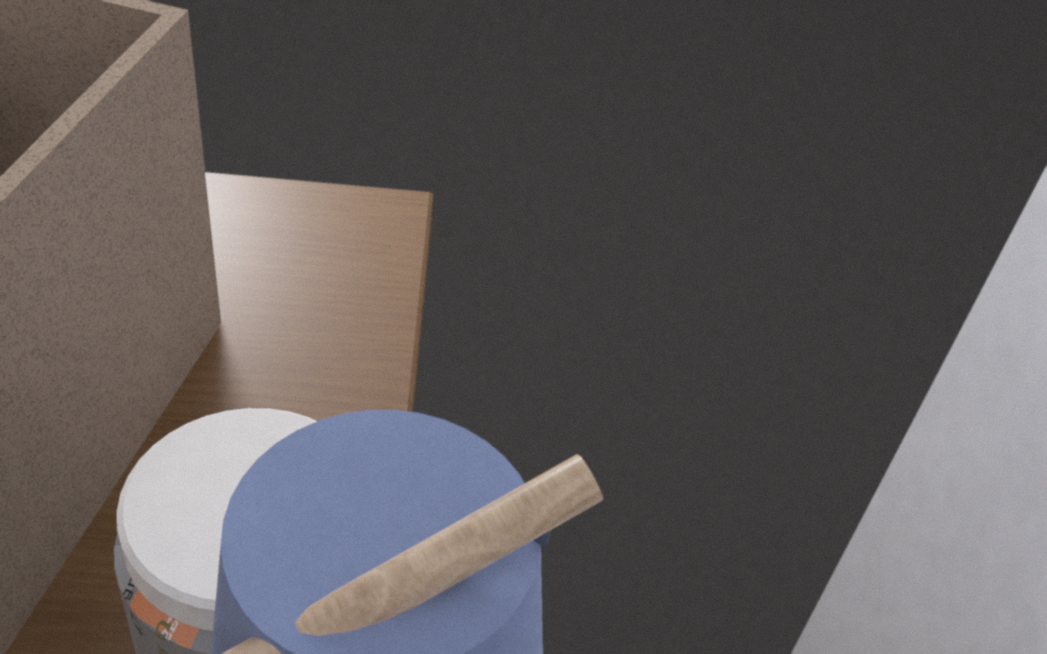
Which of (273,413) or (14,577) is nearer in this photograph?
(273,413)

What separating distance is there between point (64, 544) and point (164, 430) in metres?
0.073

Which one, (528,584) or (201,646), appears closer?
(528,584)

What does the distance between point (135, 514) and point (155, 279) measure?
0.560 feet

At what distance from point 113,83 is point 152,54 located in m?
0.027

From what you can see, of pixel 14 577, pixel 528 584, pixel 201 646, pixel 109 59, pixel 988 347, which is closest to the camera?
pixel 528 584

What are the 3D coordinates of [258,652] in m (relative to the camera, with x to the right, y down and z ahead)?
(-0.043, 0.053, 0.188)

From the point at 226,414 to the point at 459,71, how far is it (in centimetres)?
187.6

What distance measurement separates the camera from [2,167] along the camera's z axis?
0.519m

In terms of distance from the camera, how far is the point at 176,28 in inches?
17.32

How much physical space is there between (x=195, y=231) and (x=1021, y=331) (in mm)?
465

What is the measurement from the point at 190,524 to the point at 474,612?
6.30 inches

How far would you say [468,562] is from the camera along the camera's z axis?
7.61 inches

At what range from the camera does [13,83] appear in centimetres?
48.4

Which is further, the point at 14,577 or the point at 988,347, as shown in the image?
the point at 988,347

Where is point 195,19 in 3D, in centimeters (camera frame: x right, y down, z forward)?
(-62.7, -58.8, 219.7)

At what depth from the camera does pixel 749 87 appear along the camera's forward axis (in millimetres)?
2235

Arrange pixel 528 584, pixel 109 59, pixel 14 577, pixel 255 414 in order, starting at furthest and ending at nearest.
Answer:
pixel 109 59 → pixel 14 577 → pixel 255 414 → pixel 528 584

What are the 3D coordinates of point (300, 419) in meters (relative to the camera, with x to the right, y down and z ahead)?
(-0.070, 0.029, 0.361)

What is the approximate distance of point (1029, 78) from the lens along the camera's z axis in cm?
237.4

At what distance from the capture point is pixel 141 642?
0.342 metres

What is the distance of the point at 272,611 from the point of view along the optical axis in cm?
19.1

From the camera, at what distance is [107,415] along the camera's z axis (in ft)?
1.526
